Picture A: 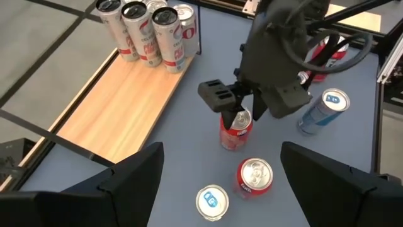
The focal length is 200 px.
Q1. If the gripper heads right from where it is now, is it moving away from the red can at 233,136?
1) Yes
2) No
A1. 2

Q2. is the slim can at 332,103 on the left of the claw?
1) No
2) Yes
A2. 1

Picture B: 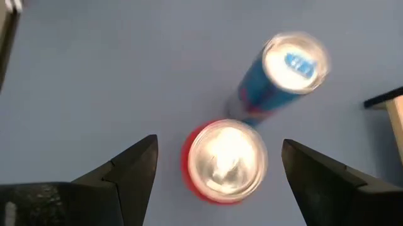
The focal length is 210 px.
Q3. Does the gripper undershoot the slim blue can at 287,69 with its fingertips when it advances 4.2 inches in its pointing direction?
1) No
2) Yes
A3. 1

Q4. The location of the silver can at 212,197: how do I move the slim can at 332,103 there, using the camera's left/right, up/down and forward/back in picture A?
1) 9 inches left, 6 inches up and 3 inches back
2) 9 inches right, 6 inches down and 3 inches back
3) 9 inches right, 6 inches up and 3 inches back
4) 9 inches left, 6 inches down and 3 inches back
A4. 4

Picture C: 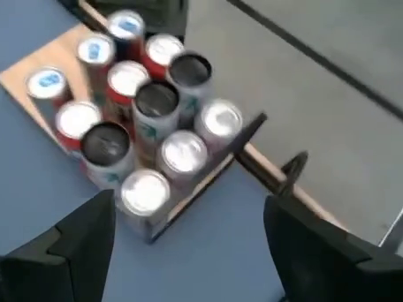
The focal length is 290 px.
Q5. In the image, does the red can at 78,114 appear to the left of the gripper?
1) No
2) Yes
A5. 2

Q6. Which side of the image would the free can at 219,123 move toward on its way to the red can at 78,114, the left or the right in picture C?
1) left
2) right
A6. 1

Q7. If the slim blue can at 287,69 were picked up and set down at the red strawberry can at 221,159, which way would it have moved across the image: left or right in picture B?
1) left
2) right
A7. 1

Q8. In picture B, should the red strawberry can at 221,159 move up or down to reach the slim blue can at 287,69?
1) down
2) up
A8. 2

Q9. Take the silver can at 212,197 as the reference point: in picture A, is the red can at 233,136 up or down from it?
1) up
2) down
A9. 1

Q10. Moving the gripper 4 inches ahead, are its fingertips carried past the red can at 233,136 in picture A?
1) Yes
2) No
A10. 2

